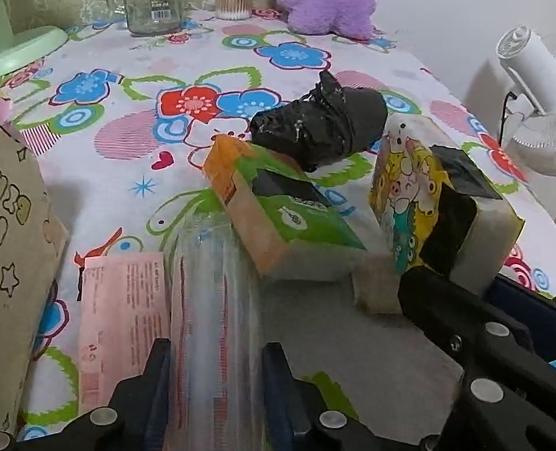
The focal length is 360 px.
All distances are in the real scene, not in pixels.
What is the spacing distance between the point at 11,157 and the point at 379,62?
39.5cm

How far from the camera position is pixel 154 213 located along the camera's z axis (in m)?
0.187

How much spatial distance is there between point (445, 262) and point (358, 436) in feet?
0.205

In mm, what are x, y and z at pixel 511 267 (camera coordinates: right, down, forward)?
(148, 22, 189)

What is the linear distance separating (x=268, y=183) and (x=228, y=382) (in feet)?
0.261

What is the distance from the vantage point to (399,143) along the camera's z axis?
0.139 meters

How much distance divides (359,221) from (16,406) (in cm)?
19.1

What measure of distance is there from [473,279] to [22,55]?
533mm

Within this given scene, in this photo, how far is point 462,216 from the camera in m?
0.099

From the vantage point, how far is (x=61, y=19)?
0.457 metres

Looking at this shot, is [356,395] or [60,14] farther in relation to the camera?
[60,14]

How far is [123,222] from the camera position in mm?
181

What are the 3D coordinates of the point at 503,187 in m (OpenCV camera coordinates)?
(0.183, -0.034, 0.245)

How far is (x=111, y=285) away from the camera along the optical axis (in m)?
0.144

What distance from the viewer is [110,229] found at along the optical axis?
0.581ft

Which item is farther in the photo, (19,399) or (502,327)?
(19,399)

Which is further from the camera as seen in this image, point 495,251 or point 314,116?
point 314,116

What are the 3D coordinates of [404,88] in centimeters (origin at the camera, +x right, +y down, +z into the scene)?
(13.5, -14.3, 33.9)

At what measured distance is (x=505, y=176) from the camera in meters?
0.257

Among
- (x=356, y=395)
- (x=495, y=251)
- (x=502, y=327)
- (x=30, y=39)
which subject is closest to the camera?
(x=502, y=327)

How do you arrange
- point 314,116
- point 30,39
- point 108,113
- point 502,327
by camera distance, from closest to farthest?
point 502,327 → point 314,116 → point 108,113 → point 30,39

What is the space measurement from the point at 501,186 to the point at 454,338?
21.7 centimetres

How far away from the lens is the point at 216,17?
18.58 inches
